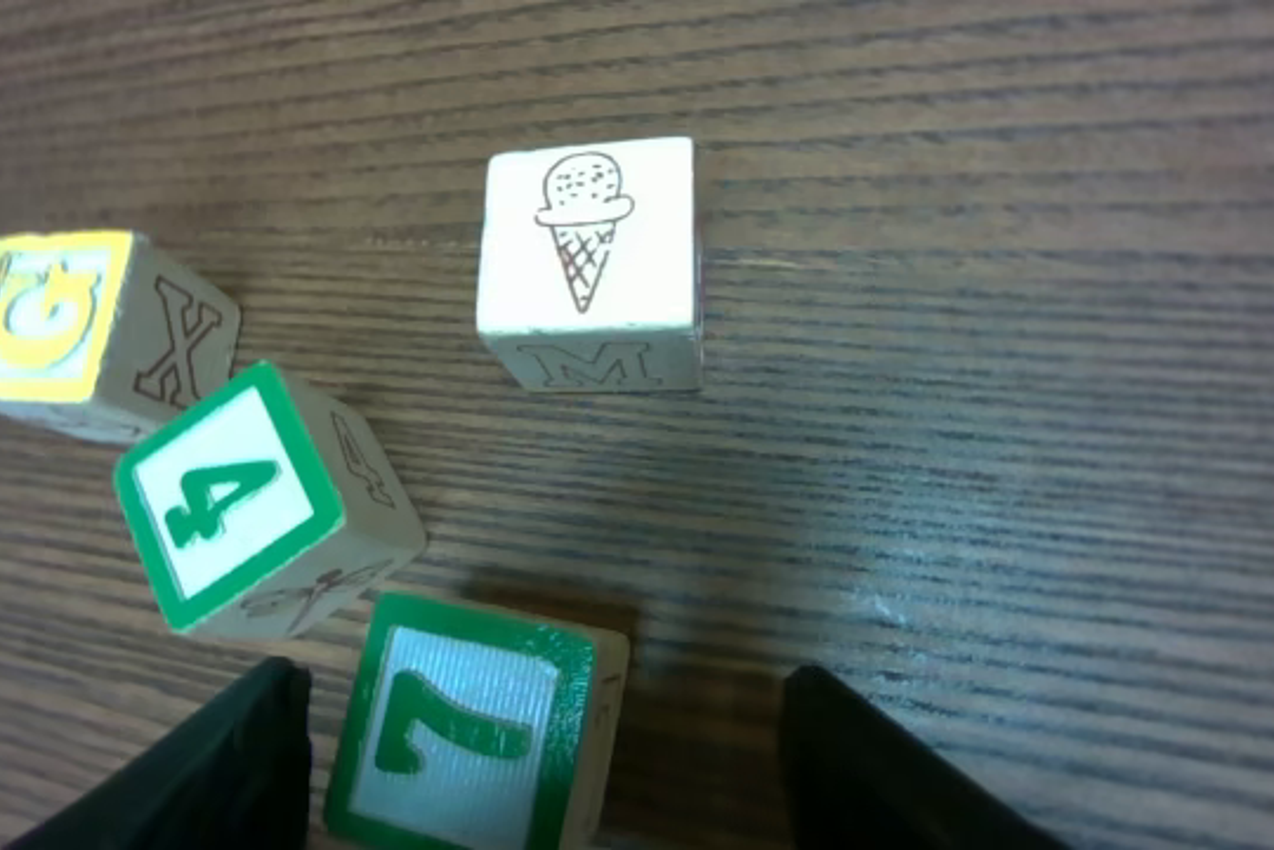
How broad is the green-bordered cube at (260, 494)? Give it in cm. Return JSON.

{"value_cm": 3.9}

